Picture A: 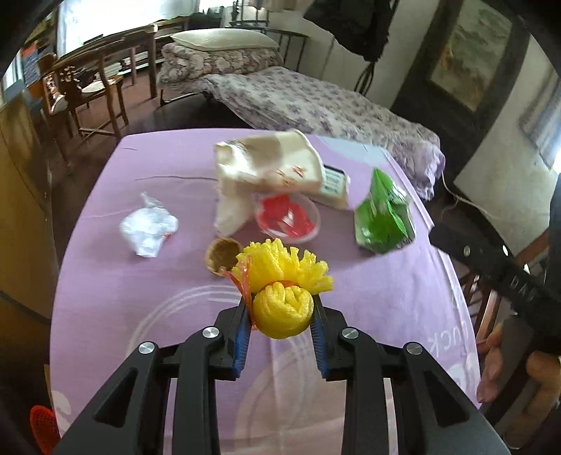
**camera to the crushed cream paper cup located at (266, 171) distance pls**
around 171 millimetres

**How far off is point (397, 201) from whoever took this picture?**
around 189 millimetres

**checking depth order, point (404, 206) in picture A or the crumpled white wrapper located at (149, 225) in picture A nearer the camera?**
the crumpled white wrapper located at (149, 225) in picture A

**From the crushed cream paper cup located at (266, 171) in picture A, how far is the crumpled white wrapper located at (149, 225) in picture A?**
around 108 millimetres

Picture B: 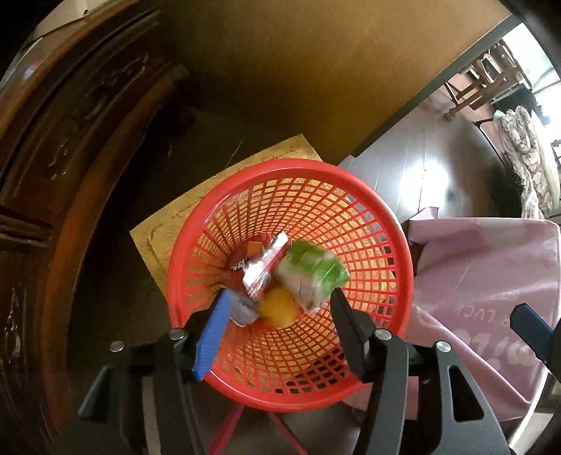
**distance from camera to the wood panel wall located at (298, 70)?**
around 300 millimetres

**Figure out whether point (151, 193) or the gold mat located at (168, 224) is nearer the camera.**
the gold mat located at (168, 224)

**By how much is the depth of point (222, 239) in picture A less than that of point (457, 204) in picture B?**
549 millimetres

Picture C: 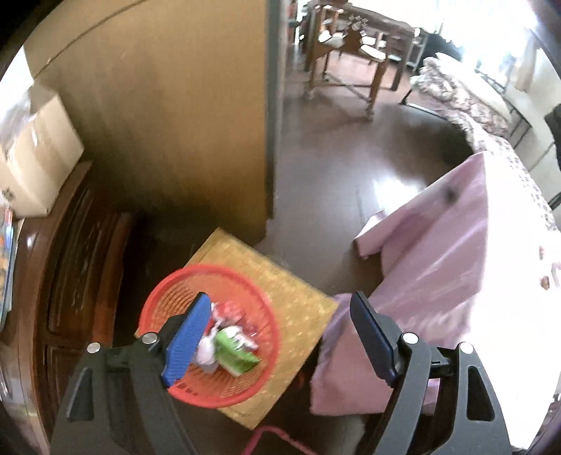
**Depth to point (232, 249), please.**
around 522 millimetres

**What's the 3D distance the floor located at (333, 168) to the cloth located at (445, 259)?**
around 723 millimetres

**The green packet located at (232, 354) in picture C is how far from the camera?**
around 320 millimetres

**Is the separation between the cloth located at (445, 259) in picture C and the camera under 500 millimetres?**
yep

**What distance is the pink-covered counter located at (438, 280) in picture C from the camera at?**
around 247 millimetres

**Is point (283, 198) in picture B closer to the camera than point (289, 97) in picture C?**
yep

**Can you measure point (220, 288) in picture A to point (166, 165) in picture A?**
around 175 millimetres

